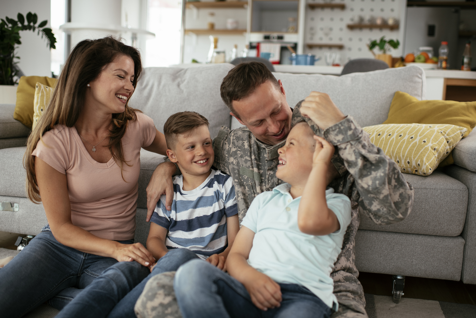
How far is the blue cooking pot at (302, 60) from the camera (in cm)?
436.7
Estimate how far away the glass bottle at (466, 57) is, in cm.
401.6
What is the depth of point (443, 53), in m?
4.273
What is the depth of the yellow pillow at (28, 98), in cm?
210.4
